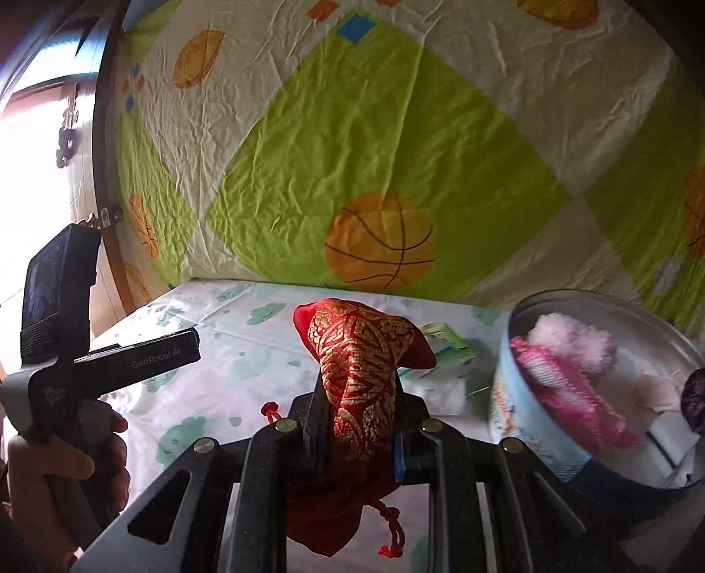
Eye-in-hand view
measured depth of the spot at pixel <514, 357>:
15.5 cm
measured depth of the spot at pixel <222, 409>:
21.3 cm
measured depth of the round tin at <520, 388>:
13.7 cm
